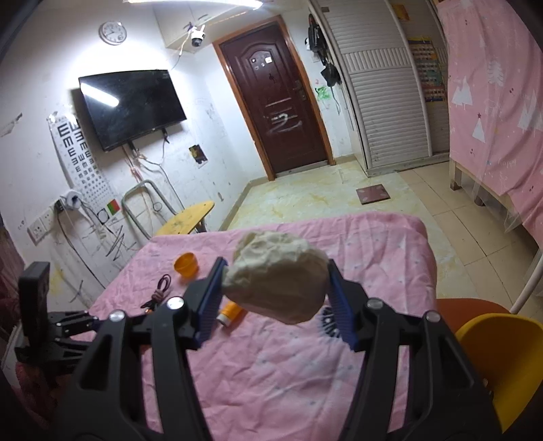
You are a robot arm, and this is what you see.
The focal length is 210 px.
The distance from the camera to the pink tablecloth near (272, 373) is 138 mm.
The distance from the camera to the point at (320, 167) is 2558 mm.
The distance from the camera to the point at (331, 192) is 1957 mm.
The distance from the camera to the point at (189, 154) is 1719 mm.
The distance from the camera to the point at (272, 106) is 2313 mm.
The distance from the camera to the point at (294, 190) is 2258 mm.
